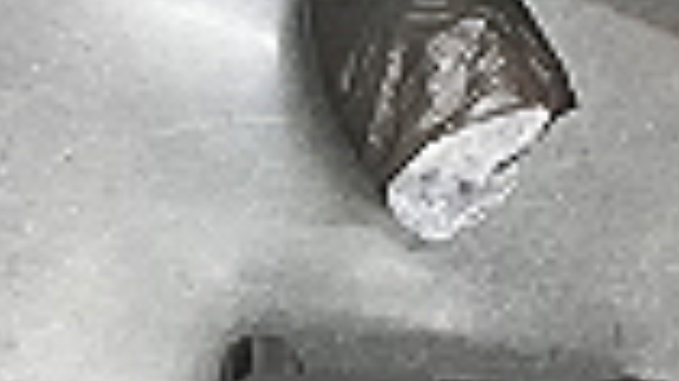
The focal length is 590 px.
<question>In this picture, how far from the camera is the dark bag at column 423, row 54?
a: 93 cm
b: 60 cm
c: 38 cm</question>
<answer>b</answer>
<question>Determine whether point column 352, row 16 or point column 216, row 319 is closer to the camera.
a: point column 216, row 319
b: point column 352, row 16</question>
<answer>b</answer>
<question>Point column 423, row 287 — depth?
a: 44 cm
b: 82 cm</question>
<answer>b</answer>
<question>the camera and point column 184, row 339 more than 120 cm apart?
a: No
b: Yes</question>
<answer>a</answer>
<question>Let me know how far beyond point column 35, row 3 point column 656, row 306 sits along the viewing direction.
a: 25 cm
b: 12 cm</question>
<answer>a</answer>
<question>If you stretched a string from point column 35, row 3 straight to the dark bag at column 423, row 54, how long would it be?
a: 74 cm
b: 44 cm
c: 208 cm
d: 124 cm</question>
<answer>b</answer>
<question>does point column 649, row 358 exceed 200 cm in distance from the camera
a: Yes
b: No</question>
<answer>b</answer>
